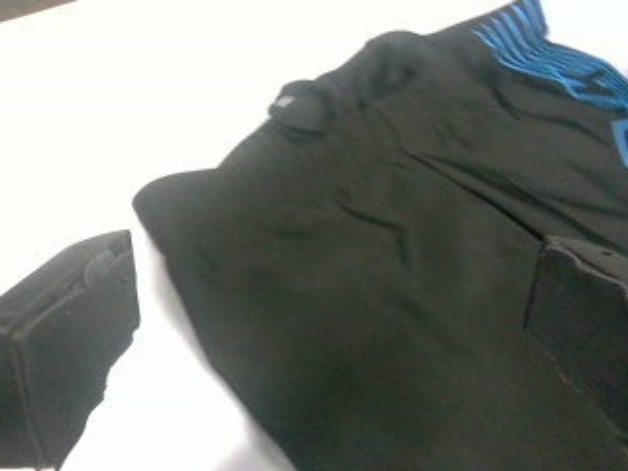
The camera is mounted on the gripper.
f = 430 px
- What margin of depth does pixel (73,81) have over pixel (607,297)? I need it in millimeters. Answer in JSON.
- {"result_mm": 154}
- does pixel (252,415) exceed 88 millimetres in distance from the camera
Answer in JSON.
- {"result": true}
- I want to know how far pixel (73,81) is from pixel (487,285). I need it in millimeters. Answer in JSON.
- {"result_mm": 238}
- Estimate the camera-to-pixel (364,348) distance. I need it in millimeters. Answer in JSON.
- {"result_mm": 162}
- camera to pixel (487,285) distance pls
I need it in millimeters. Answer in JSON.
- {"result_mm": 185}
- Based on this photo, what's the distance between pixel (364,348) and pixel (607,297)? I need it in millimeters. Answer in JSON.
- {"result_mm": 98}
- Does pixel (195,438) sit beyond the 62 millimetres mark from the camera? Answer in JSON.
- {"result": true}
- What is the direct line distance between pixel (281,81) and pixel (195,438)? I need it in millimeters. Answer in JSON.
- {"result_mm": 198}
